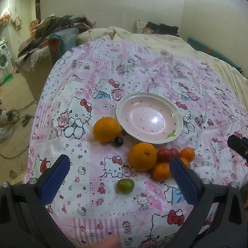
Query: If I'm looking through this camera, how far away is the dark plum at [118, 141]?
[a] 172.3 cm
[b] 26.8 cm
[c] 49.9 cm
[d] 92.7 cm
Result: [b] 26.8 cm
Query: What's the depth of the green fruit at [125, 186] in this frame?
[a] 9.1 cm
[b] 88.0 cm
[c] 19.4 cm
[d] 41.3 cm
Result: [c] 19.4 cm
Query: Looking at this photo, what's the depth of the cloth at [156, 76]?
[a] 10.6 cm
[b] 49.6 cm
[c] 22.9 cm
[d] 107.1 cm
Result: [b] 49.6 cm
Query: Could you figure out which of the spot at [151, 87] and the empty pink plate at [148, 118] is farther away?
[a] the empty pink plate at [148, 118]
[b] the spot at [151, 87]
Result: [b] the spot at [151, 87]
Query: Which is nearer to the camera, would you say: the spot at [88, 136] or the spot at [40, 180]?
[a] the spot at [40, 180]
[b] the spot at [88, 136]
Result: [a] the spot at [40, 180]
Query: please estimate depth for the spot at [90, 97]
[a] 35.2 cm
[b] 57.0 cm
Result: [a] 35.2 cm
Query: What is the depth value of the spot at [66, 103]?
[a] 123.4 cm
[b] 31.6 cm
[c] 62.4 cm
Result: [b] 31.6 cm
